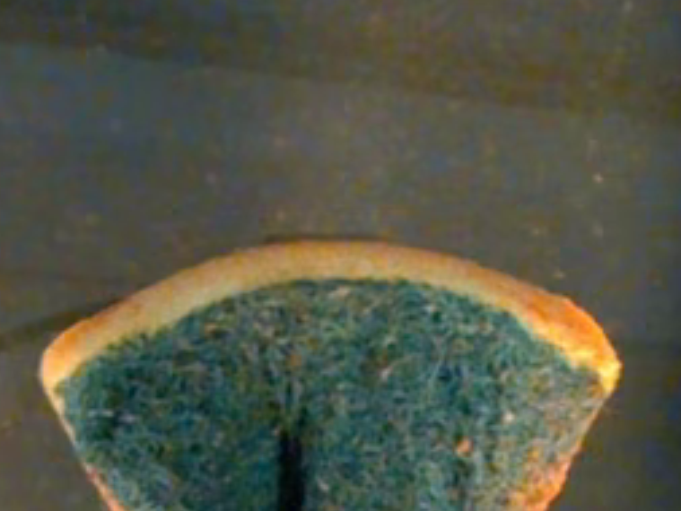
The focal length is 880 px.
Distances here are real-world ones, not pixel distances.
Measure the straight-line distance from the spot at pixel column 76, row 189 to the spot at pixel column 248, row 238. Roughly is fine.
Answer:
About 3 cm
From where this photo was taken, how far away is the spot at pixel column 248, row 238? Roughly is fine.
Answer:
About 14 cm
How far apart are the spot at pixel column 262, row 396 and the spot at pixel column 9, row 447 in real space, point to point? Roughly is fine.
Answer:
About 8 cm
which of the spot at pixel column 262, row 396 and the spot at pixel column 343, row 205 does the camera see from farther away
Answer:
The spot at pixel column 343, row 205
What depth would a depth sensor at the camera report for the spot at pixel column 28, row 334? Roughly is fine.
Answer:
About 14 cm
